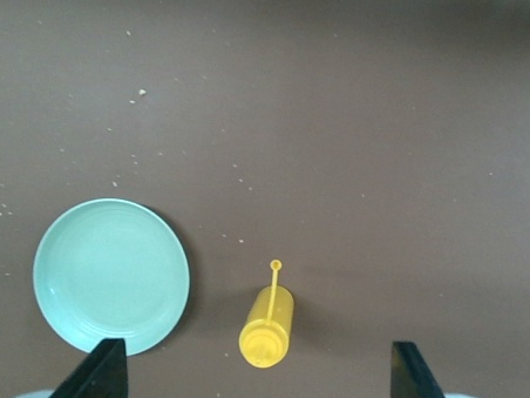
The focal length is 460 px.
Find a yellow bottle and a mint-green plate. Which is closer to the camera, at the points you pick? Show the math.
Yellow bottle: at (265, 334), depth ≈ 43.0 cm
Mint-green plate: at (109, 269), depth ≈ 58.0 cm
Compare the depths: 43.0 < 58.0
Answer: yellow bottle
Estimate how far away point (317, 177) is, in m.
0.573
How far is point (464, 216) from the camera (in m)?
0.566
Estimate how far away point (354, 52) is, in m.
0.567
